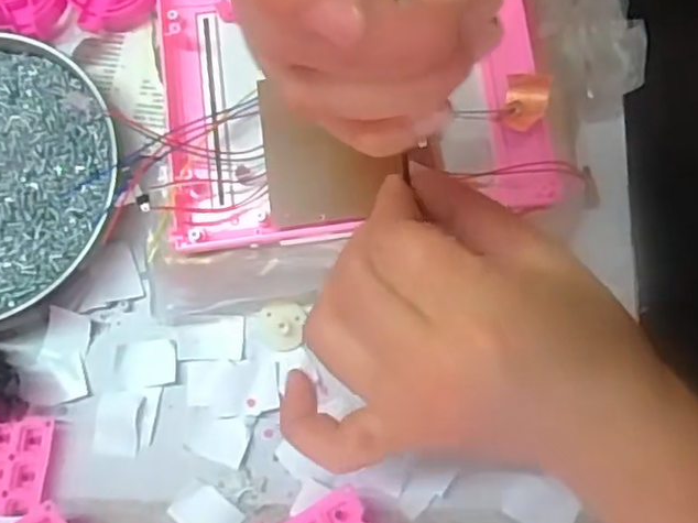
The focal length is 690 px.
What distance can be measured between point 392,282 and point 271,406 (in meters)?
0.124

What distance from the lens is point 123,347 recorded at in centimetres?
32.6

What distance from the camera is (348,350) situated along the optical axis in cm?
23.3

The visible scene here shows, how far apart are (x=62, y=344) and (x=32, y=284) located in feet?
0.102

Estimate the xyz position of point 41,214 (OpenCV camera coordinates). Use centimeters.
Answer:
(-14.4, -2.3, 32.5)

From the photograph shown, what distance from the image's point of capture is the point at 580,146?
13.02 inches

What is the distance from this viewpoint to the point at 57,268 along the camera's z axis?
0.318 meters

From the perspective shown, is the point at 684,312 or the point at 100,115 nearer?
the point at 100,115

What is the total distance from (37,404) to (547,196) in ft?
0.806

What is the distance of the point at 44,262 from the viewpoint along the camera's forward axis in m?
0.319

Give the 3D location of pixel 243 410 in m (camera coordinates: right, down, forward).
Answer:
(-0.047, 0.066, 0.318)

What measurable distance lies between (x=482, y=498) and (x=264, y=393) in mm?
106

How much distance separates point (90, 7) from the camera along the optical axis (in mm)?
334

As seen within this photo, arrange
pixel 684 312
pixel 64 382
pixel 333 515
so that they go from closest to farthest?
pixel 333 515
pixel 64 382
pixel 684 312

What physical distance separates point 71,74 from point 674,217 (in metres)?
0.349

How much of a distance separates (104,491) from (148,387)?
4.8 centimetres

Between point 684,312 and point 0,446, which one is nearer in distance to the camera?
point 0,446

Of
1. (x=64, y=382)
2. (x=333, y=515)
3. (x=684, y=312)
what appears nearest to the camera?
(x=333, y=515)

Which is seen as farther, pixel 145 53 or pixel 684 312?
pixel 684 312

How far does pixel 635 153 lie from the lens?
429 mm

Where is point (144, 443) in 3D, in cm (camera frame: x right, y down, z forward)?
(-9.2, 8.1, 32.1)

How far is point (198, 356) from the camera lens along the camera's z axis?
32.4cm

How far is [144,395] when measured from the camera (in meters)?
0.324
